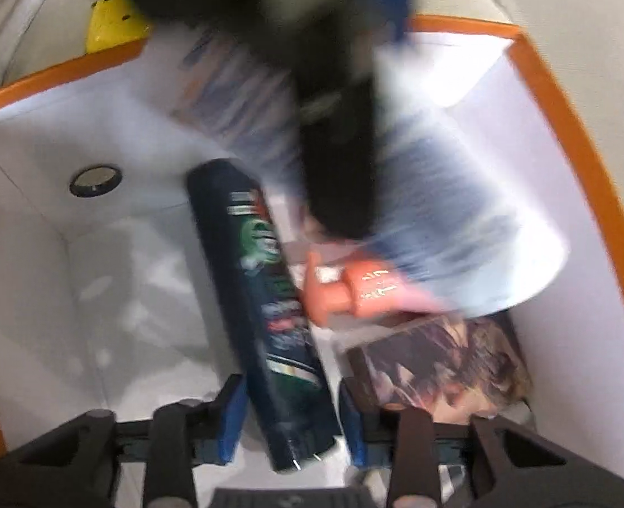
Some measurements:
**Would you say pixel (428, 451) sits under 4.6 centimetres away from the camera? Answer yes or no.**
No.

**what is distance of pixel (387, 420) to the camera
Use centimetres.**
9.7

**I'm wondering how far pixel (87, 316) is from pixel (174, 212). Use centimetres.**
6.2

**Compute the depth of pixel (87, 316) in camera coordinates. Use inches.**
6.5

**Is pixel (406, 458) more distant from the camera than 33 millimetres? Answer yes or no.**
Yes.

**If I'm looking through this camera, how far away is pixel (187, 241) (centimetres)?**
18.1

